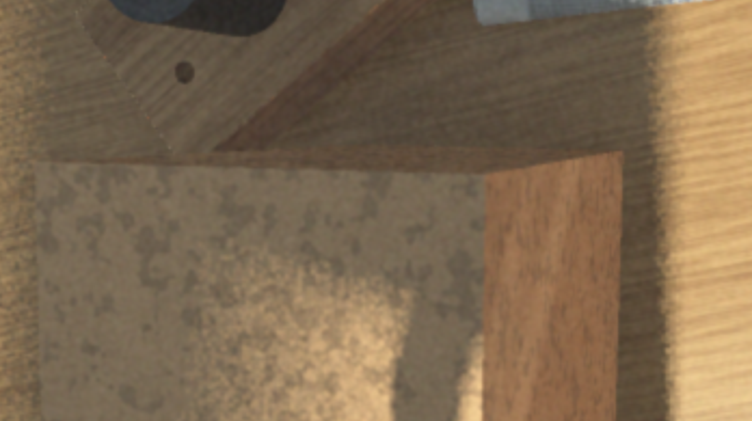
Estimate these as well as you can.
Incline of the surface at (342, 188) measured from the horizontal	0 degrees
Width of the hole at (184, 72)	0.6 cm
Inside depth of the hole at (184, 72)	0.5 cm
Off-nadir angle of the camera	21 degrees
